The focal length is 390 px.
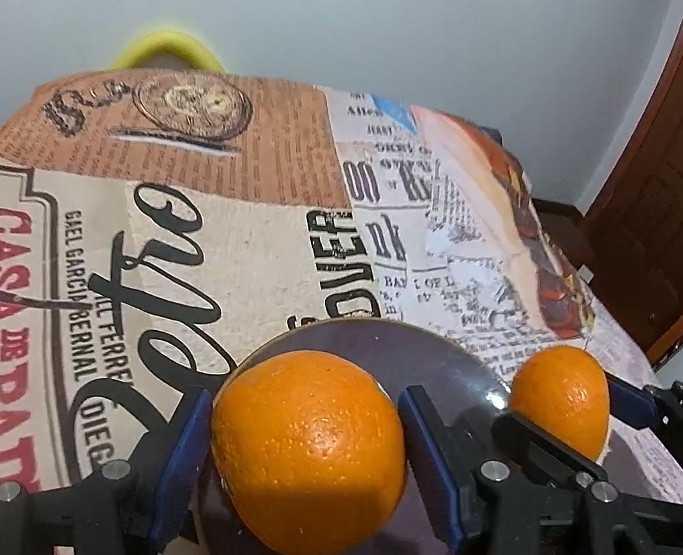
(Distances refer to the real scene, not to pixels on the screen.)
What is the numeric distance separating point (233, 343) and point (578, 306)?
12.45 inches

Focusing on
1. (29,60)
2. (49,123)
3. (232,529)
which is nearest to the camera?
(232,529)

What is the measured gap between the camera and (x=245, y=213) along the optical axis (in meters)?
0.303

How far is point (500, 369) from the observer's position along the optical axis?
255mm

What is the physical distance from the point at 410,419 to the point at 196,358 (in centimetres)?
13.9

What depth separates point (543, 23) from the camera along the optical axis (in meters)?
1.115

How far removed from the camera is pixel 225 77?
0.416 m

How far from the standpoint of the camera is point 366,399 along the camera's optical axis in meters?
0.098

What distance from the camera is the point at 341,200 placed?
0.347 meters

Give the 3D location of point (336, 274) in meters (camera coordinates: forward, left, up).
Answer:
(0.285, 0.004, 0.002)

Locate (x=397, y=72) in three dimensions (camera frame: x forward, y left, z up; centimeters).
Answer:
(117.3, -19.6, 68.0)

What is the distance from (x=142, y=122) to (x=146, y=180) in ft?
0.247

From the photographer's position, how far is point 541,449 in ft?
0.388

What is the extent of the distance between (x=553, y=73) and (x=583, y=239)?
0.952m

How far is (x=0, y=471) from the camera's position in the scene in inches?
4.22

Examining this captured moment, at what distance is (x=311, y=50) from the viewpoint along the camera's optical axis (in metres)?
1.046

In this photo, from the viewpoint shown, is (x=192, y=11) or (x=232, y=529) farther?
(x=192, y=11)

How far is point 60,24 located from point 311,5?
726mm

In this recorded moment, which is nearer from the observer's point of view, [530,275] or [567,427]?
[567,427]

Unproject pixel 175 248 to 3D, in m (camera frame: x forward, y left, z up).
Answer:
(0.253, 0.114, 0.021)

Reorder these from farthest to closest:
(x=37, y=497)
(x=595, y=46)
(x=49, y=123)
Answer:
(x=595, y=46)
(x=49, y=123)
(x=37, y=497)

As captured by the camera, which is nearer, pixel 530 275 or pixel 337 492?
pixel 337 492

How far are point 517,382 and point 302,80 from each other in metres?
1.180
